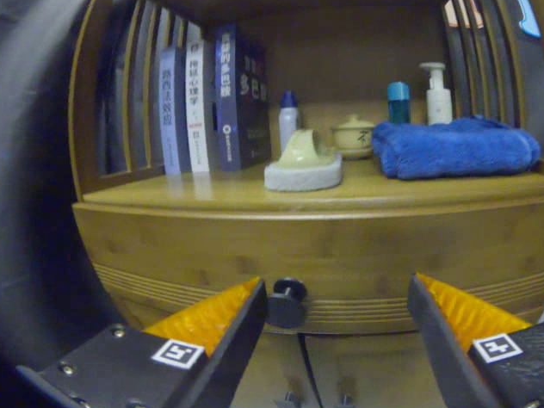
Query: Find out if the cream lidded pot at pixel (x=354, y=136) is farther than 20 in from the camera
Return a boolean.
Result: false
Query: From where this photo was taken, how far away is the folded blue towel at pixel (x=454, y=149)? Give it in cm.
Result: 21.7 cm
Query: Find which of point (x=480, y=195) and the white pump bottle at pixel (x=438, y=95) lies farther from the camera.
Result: the white pump bottle at pixel (x=438, y=95)
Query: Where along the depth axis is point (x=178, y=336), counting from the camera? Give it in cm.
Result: 9.6 cm
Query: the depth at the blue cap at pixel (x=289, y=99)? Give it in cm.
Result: 45.1 cm
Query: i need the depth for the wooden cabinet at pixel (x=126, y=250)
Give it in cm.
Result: 27.2 cm
